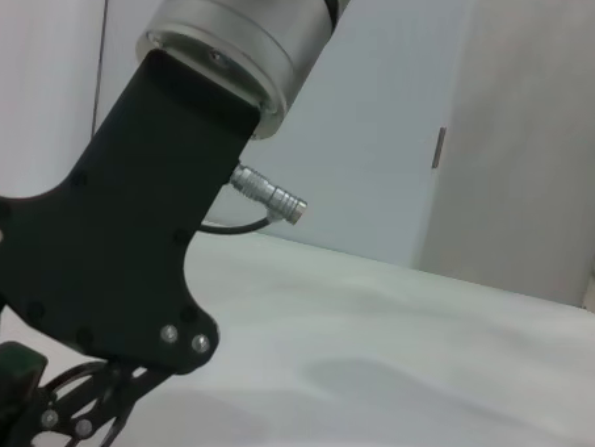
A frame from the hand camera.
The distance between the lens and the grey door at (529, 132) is 189.5 cm.
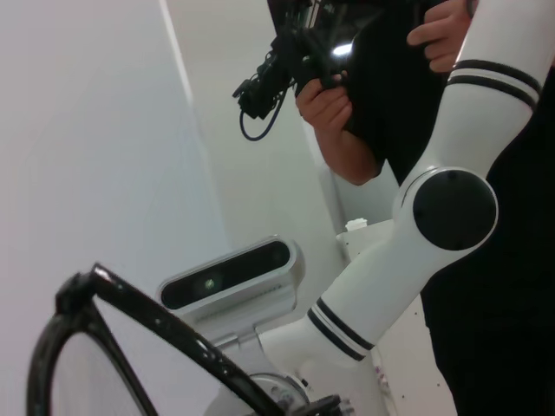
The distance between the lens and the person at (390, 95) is 95.1 cm.
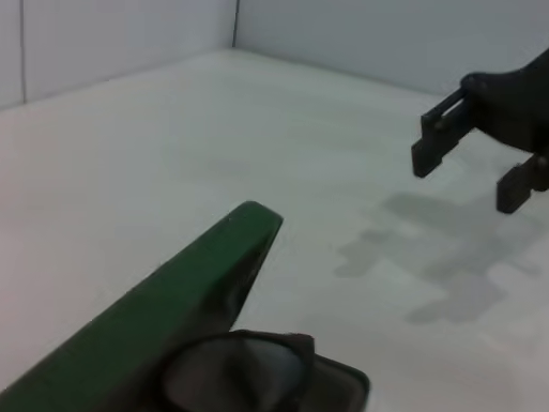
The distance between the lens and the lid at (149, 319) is 18.0 cm.
